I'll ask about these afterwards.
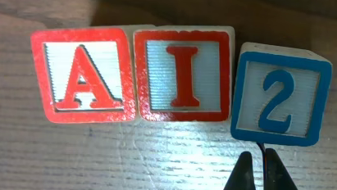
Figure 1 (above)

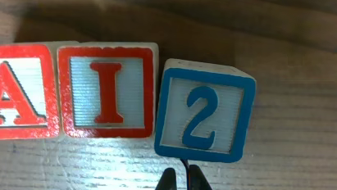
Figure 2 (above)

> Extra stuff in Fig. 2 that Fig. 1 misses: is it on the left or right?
right
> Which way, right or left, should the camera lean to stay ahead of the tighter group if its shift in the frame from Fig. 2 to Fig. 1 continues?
right
